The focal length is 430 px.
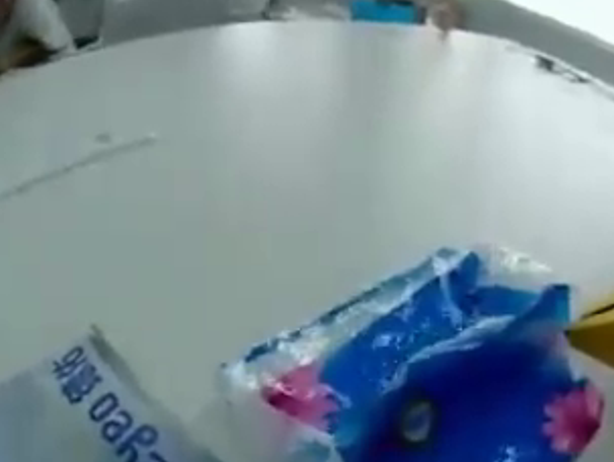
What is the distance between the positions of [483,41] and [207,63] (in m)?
0.969

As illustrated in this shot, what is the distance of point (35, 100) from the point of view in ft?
1.599

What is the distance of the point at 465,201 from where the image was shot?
11.37 inches

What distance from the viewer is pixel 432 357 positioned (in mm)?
130

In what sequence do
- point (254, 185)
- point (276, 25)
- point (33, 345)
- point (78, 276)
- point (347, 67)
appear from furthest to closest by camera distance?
1. point (276, 25)
2. point (347, 67)
3. point (254, 185)
4. point (78, 276)
5. point (33, 345)

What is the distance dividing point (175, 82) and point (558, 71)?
3.378ft

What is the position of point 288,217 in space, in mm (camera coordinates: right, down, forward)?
(-10, -8, 252)

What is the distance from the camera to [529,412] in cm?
13.7

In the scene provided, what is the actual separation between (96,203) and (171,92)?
24.2 centimetres

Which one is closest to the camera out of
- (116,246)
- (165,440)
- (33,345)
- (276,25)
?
(165,440)

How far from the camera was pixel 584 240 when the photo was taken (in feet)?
0.892

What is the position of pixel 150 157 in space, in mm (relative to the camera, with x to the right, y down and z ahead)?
(-118, -62, 316)

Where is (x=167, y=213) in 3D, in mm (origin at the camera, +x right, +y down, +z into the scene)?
(-83, -13, 251)

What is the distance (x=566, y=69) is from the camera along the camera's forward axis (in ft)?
3.576

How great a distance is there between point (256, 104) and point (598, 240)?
328mm

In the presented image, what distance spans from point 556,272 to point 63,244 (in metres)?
0.296

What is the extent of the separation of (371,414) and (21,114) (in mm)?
545

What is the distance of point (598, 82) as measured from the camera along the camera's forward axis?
45.41 inches

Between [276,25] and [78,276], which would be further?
[276,25]

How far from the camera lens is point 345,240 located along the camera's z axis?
23.8 cm

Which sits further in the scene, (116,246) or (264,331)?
(116,246)

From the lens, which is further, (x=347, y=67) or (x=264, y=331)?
(x=347, y=67)

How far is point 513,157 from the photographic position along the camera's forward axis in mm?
377
